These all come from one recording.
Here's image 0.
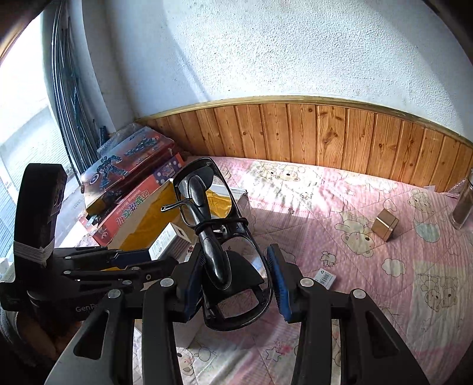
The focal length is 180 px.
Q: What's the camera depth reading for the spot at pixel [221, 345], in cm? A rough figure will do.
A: 24 centimeters.
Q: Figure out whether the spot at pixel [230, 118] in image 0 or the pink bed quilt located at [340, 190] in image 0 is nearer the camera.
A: The pink bed quilt located at [340, 190] in image 0.
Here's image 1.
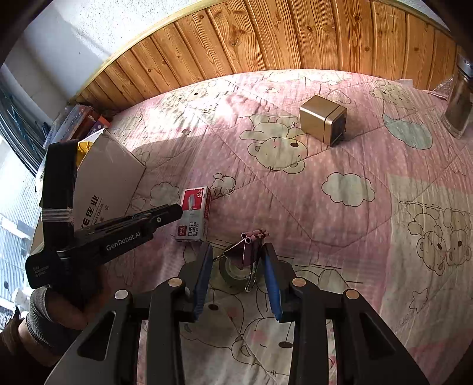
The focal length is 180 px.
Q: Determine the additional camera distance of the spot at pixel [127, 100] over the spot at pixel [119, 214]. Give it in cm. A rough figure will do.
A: 28 centimeters.
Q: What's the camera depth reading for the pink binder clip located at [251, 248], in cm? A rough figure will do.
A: 11 centimeters.
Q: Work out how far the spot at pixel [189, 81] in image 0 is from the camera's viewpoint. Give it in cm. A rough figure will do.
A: 56 centimeters.
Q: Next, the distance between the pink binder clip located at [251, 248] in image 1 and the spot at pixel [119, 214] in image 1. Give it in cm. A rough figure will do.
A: 26 centimeters.
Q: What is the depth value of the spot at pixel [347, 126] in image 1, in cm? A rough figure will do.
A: 22 centimeters.
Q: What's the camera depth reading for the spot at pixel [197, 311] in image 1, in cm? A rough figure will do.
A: 7 centimeters.
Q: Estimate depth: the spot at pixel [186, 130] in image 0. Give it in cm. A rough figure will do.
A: 74 centimeters.
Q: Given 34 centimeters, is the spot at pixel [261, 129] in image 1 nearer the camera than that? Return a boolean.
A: True
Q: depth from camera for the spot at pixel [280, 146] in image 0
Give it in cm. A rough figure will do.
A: 59 centimeters.
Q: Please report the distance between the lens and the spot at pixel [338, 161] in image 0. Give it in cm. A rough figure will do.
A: 52 centimeters.
